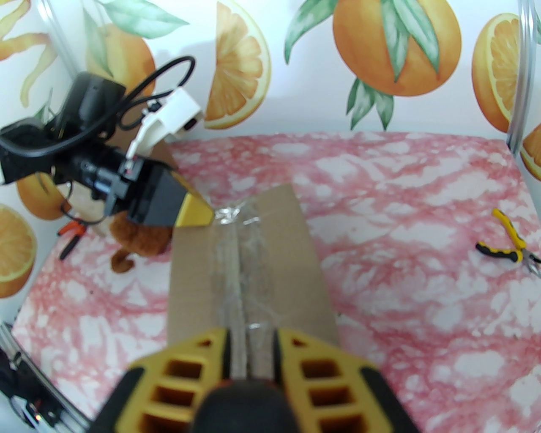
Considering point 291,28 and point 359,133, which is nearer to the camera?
point 291,28

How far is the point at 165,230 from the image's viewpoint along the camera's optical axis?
18.79 inches

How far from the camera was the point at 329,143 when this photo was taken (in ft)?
1.886

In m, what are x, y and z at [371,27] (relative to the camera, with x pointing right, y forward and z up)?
(0.221, 0.411, 0.331)

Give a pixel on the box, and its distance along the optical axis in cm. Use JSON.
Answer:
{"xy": [291, 253], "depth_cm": 23.0}

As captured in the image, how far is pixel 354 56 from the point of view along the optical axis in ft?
1.544

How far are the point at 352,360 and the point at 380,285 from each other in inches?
12.52

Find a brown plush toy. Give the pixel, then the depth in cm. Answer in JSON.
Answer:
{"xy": [135, 241], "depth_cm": 43.3}

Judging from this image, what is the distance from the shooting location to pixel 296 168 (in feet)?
1.799

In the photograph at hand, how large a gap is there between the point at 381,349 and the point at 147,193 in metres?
0.324

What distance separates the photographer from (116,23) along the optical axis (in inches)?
21.31

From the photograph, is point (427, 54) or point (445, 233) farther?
point (427, 54)

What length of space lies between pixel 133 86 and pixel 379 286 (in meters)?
0.765

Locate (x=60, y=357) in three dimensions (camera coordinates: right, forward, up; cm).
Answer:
(-37.7, 37.3, -29.9)

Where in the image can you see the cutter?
[242,401]

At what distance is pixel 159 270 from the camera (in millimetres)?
465

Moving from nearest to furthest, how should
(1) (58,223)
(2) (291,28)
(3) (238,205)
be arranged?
(3) (238,205)
(2) (291,28)
(1) (58,223)

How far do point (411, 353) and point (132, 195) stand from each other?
36.6cm

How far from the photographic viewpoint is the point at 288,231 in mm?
247

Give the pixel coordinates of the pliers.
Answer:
(519,255)

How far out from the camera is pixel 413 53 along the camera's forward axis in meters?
0.415
